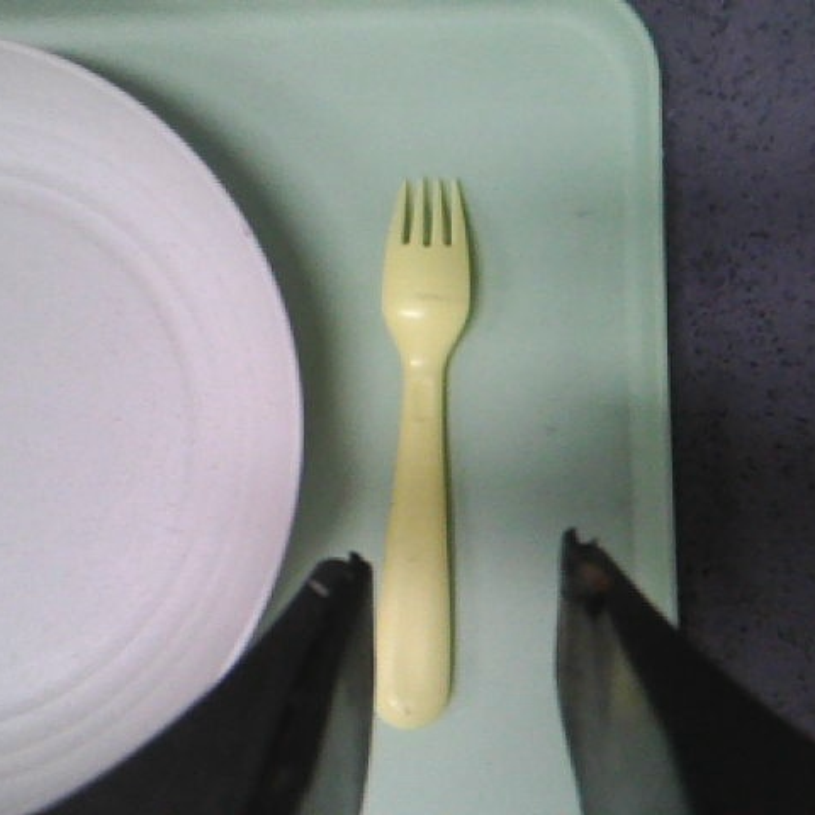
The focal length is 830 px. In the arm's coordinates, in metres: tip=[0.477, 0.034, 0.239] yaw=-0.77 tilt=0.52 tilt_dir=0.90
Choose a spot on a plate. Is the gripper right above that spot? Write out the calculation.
Plate: at (106, 389)
Spot straight below the gripper: (490, 569)
Error right in the picture ≈ -0.109 m
Error up in the picture ≈ 0.054 m
Picture right, in the arm's axes = (cos(yaw), sin(yaw)) = (cos(-0.77), sin(-0.77)) = (0.718, -0.696)
Picture up, in the arm's axes = (-sin(yaw), cos(yaw)) = (0.696, 0.718)
Move = error right × picture right + error up × picture up = -0.109 × (0.718, -0.696) + 0.054 × (0.696, 0.718) = (-0.041, 0.115) m
Target = tip + move = (0.477, 0.034) + (-0.041, 0.115) = (0.436, 0.149) m
Distance to move = √((-0.041)² + 0.115²) = 0.122 m
Lined up (within 0.02 m)? 0.122 ≥ 0.02, so no
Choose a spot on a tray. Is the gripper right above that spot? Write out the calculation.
Tray: at (321, 102)
Spot straight below the gripper: (490, 569)
Error right in the picture ≈ -0.047 m
Error up in the picture ≈ 0.140 m
Picture right, in the arm's axes = (cos(yaw), sin(yaw)) = (cos(-0.77), sin(-0.77)) = (0.718, -0.696)
Picture up, in the arm's axes = (-sin(yaw), cos(yaw)) = (0.696, 0.718)
Move = error right × picture right + error up × picture up = -0.047 × (0.718, -0.696) + 0.140 × (0.696, 0.718) = (0.064, 0.133) m
Target = tip + move = (0.477, 0.034) + (0.064, 0.133) = (0.541, 0.167) m
Distance to move = √(0.064² + 0.133²) = 0.148 m
Lined up (within 0.02 m)? 0.148 ≥ 0.02, so no
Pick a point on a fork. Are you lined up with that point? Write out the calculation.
Fork: at (427, 258)
Spot straight below the gripper: (490, 569)
Error right in the picture ≈ -0.016 m
Error up in the picture ≈ 0.089 m
Picture right, in the arm's axes = (cos(yaw), sin(yaw)) = (cos(-0.77), sin(-0.77)) = (0.718, -0.696)
Picture up, in the arm's axes = (-sin(yaw), cos(yaw)) = (0.696, 0.718)
Move = error right × picture right + error up × picture up = -0.016 × (0.718, -0.696) + 0.089 × (0.696, 0.718) = (0.050, 0.075) m
Target = tip + move = (0.477, 0.034) + (0.050, 0.075) = (0.527, 0.109) m
Distance to move = √(0.050² + 0.075²) = 0.090 m
Lined up (within 0.02 m)? 0.090 ≥ 0.02, so no
